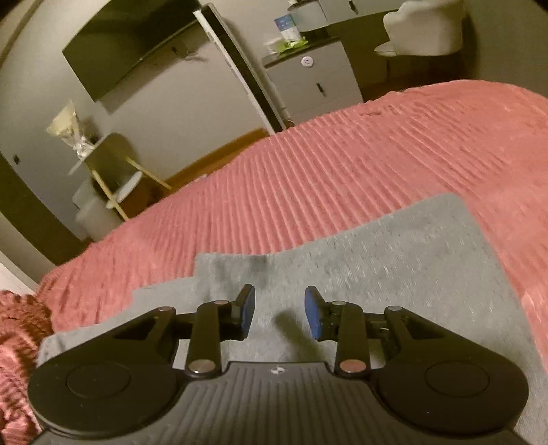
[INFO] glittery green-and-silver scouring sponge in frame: False.
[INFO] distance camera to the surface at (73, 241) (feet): 7.3
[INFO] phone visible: False.
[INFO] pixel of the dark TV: (130, 45)
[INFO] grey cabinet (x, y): (311, 81)
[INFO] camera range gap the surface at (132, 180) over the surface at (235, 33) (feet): 1.9
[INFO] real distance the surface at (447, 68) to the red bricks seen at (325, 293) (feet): Not found.
